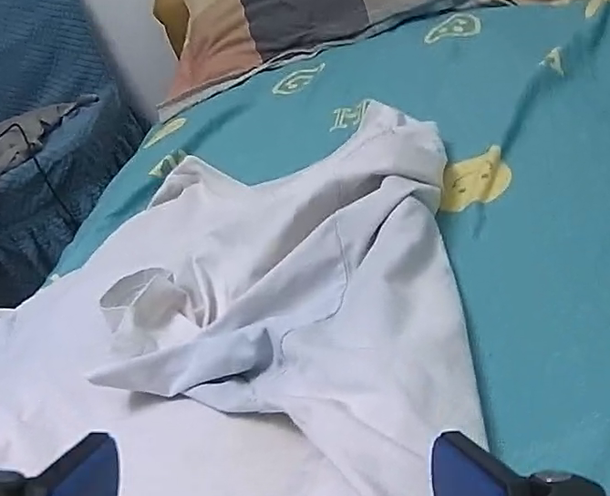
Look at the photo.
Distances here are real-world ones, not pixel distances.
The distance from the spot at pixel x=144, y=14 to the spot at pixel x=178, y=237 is 930mm.
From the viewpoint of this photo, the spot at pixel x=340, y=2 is 914mm away.
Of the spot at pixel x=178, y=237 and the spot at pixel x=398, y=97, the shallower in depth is the spot at pixel x=178, y=237.
